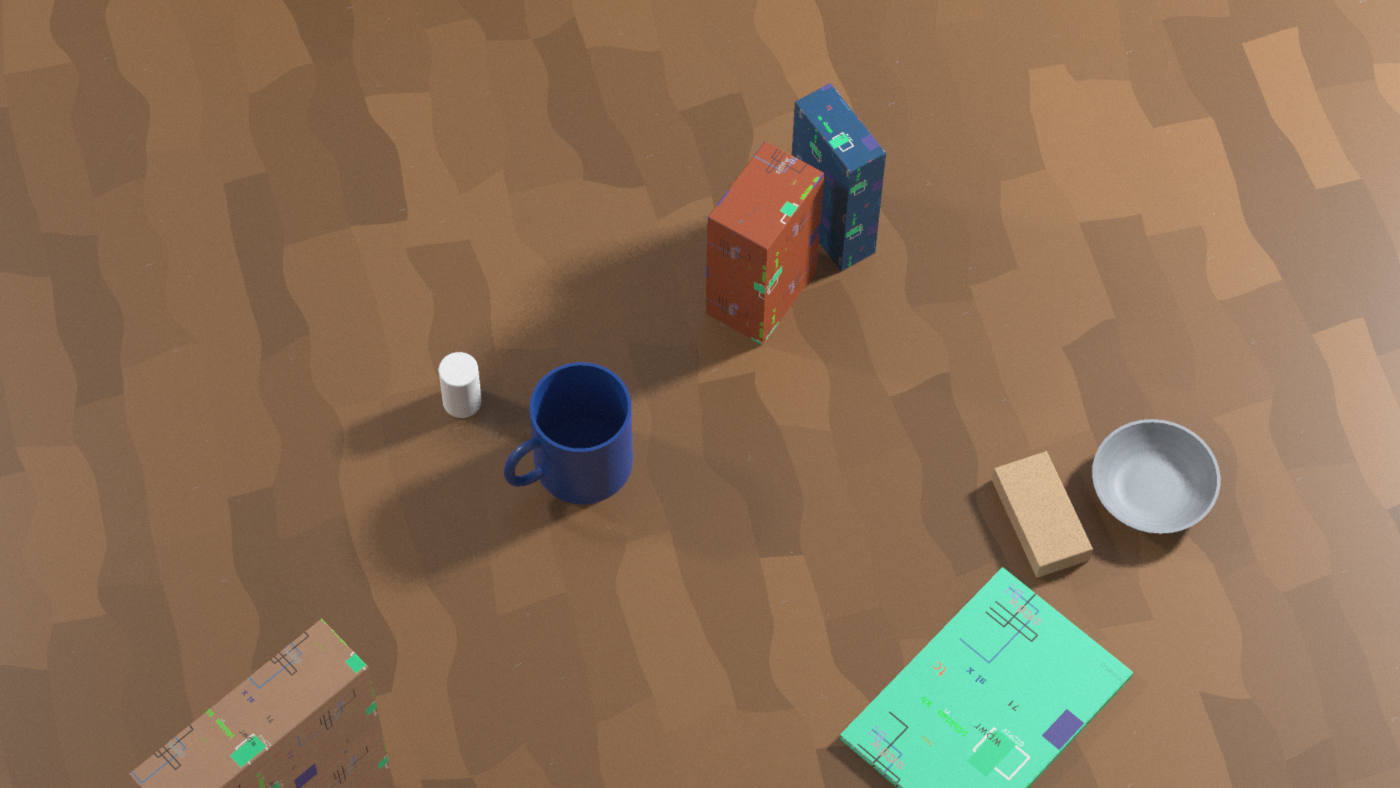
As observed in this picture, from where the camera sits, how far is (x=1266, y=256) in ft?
9.733

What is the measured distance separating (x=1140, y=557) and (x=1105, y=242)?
13.10 inches

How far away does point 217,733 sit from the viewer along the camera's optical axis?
241.7 centimetres

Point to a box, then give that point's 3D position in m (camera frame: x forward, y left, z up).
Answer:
(1041,514), at (2.808, -0.308, -0.109)

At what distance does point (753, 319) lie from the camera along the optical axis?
2885 millimetres

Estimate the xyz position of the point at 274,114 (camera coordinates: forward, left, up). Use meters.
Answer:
(3.036, 0.414, 0.272)

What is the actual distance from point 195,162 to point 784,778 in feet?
2.773

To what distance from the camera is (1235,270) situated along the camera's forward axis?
295.9 cm

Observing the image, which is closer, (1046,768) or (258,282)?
(1046,768)

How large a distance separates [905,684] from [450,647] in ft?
1.326

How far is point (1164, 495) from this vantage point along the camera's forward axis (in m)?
2.840

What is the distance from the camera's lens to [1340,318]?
293.5 centimetres

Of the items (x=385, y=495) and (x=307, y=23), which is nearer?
(x=385, y=495)

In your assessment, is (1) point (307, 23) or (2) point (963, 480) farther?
(1) point (307, 23)

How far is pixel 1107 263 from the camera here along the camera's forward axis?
2.962 metres

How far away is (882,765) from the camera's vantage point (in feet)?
8.874

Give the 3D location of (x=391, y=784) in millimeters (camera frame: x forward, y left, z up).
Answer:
(2661, 263, -333)

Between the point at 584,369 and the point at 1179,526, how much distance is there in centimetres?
55.3
